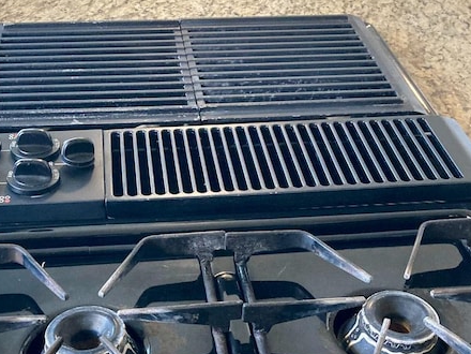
Of the downdraft vent @ column 295, row 162 and the burner cap @ column 399, row 335, the one sitting further away is the downdraft vent.
From where the picture was taken, the point at column 371, row 80 is about 40 inches away.
The distance from the control knob panel @ column 13, row 180 to the burner cap @ column 399, row 335 is 14 inches.
Seen from the camera, the control knob panel lies at a depth of 34 inches.
Measured point to point, the downdraft vent @ column 295, row 162 and the point at column 222, row 137 are 3 inches apart.
Measured from the camera, the point at column 195, row 177 is 35 inches away.
The camera sees the point at column 222, row 137 at a depth of 36 inches.
The direct distance between the point at column 195, row 177 and the point at column 371, row 80 works out to 10 inches.
